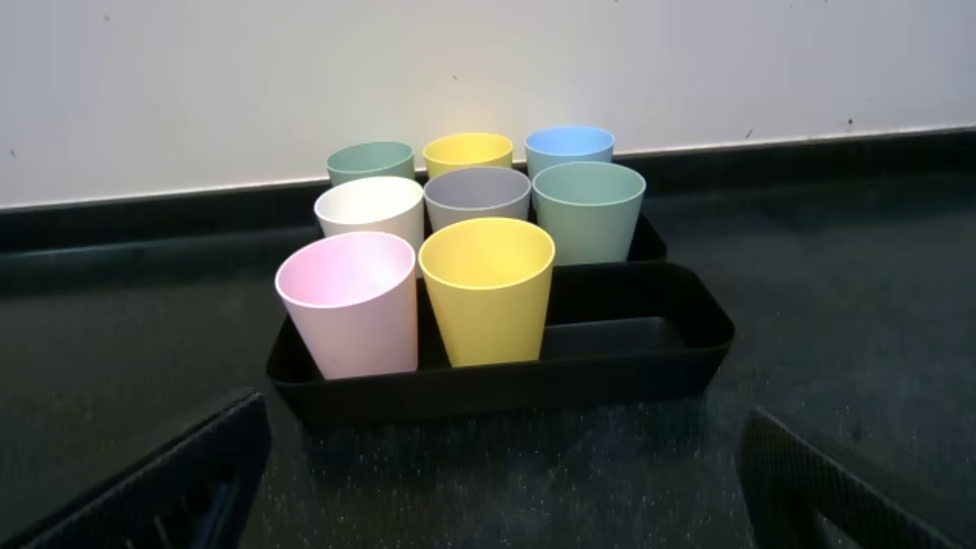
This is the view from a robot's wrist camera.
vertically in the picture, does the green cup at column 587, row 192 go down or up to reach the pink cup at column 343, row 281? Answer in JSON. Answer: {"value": "down"}
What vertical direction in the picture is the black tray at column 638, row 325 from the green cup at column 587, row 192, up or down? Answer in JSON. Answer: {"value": "down"}
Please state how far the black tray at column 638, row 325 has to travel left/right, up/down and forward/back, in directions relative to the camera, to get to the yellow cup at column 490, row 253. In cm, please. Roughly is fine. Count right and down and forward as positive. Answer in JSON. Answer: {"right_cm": -10, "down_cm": -5, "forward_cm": -3}
